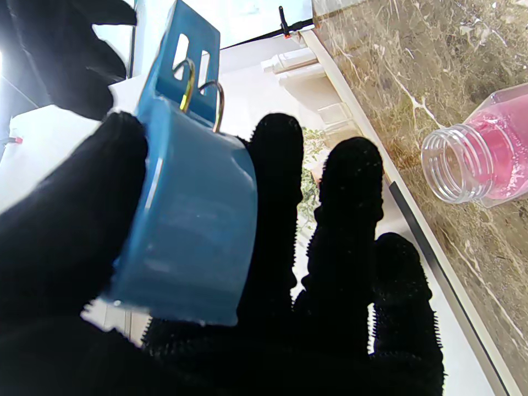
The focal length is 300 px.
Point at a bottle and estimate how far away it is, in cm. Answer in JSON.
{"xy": [500, 152], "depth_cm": 16.5}
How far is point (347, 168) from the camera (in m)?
0.092
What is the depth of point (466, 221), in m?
0.406
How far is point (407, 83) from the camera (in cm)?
45.2
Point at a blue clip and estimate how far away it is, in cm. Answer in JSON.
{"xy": [188, 209], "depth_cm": 7.2}
